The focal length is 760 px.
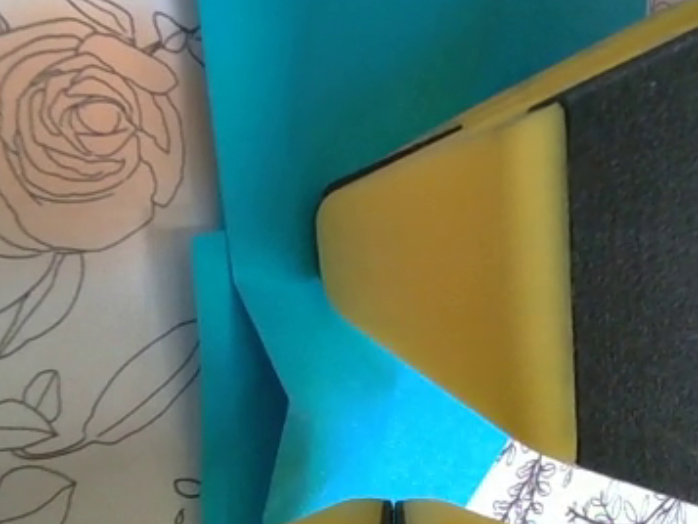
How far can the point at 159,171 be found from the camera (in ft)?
0.306

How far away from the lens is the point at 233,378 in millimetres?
101

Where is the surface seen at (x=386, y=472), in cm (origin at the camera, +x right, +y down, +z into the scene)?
(0.6, 3.2, 11.7)

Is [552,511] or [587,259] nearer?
[587,259]

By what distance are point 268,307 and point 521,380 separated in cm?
3.8

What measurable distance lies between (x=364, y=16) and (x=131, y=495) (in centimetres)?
7.1

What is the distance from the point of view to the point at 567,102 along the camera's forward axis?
68 mm

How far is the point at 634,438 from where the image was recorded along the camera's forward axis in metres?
0.074

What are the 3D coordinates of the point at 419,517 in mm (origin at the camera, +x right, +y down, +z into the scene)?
(8, 28, 83)

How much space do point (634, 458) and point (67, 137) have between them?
7.0cm

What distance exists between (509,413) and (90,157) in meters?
0.055

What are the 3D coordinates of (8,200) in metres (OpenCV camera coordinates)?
(-0.037, -0.007, 0.084)

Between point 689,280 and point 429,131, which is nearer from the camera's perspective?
point 689,280

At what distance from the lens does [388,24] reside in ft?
0.359

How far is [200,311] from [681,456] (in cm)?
5.8

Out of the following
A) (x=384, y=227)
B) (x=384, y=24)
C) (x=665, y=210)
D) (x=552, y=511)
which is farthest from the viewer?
(x=552, y=511)

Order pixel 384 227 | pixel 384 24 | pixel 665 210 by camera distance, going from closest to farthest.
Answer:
pixel 665 210 < pixel 384 227 < pixel 384 24

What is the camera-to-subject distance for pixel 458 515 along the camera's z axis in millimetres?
84

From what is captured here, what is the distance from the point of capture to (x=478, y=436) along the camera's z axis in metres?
0.129

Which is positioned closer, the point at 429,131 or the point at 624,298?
the point at 624,298

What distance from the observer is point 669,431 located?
7.3 cm

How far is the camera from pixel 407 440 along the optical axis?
0.119 m
